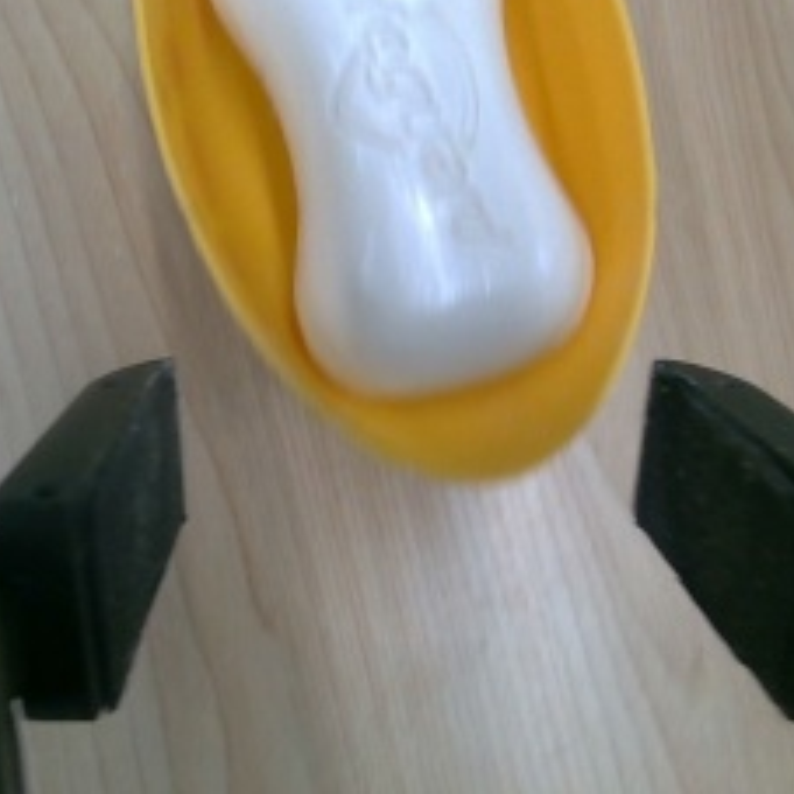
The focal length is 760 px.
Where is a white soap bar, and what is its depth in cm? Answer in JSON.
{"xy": [442, 246], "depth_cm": 12.5}
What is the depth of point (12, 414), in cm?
17.0
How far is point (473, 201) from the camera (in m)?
0.126
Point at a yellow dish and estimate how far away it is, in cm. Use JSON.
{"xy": [473, 435], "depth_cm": 12.8}
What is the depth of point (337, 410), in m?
0.131
